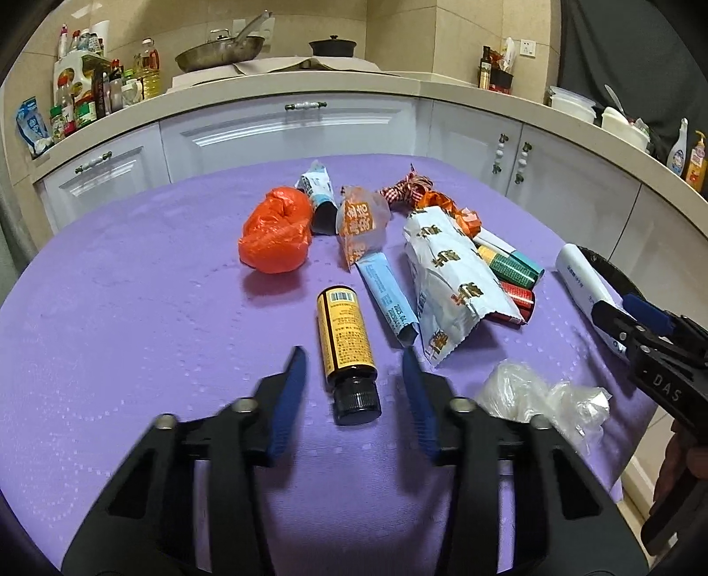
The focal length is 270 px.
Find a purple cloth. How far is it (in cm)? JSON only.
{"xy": [138, 314], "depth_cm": 15.2}
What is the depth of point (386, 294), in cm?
16.2
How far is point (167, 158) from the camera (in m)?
0.522
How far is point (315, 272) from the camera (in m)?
0.193
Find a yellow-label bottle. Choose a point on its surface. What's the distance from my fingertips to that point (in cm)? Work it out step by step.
Where the fingertips would meet: at (355, 358), depth ≈ 13.1 cm
Yellow-label bottle: at (350, 371), depth ≈ 11.5 cm
Ahead = object depth - fingertip depth = 11.5 - 13.1 = -1.6 cm
Right of the fingertips ≈ -0.2 cm
Down from the fingertips ≈ 0.2 cm
Total distance = sqrt(ahead^2 + right^2 + down^2) = sqrt((-1.6)^2 + (-0.2)^2 + 0.2^2) = 1.6 cm
